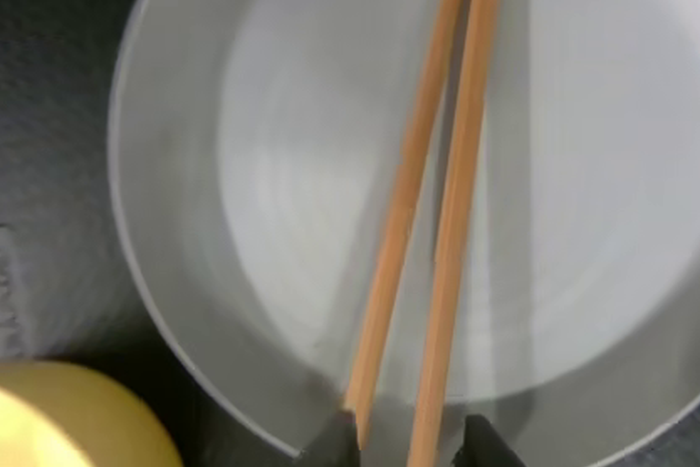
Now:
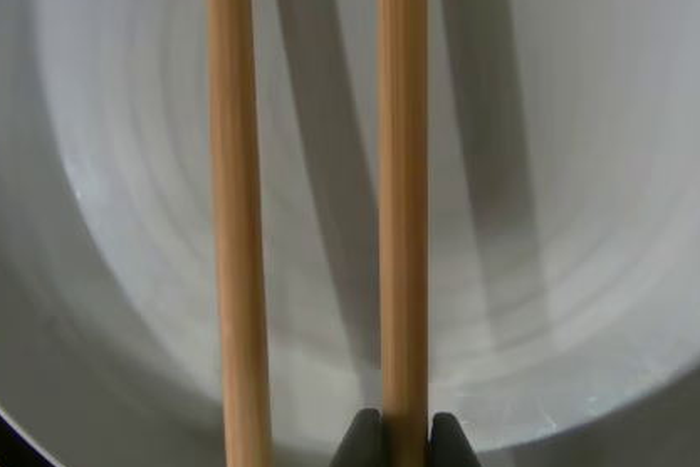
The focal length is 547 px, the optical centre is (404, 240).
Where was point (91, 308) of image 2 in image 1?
[233, 300]
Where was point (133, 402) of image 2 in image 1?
[256, 361]
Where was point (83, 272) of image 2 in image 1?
[229, 277]
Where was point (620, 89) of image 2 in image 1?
[562, 173]
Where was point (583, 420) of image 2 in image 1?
[546, 380]
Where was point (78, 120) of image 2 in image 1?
[238, 182]
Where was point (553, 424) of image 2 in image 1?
[527, 382]
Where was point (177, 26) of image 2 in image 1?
[304, 130]
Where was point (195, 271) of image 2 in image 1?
[302, 277]
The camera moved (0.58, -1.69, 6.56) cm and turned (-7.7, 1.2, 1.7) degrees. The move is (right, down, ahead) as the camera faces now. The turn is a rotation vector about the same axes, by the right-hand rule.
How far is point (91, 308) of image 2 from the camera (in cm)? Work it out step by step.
Same point in image 1: (233, 300)
Lens distortion: small
Corrected for the turn = (233, 300) rotated by (7.7, -1.2, -1.7) degrees = (222, 232)
Parallax in x = 222 - 91 = 131 px
Pixels from centre = 222 - 404 = -182 px
Depth = (focal length · move right - pixels from centre · move ahead) / parallax = (547 · 0.58 - (-182) · 6.56) / 131 = (317.26 - (-1193.92)) / 131 = 1511.18 / 131 = 11.5 cm
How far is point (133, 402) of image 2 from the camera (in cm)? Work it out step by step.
Same point in image 1: (256, 361)
Lens distortion: small
Corrected for the turn = (256, 361) rotated by (7.7, -1.2, -1.7) degrees = (249, 291)
Parallax in x = 249 - 133 = 116 px
Pixels from centre = 249 - 404 = -155 px
Depth = (focal length · move right - pixels from centre · move ahead) / parallax = (547 · 0.58 - (-155) · 6.56) / 116 = (317.26 - (-1016.8)) / 116 = 1334.06 / 116 = 11.5 cm
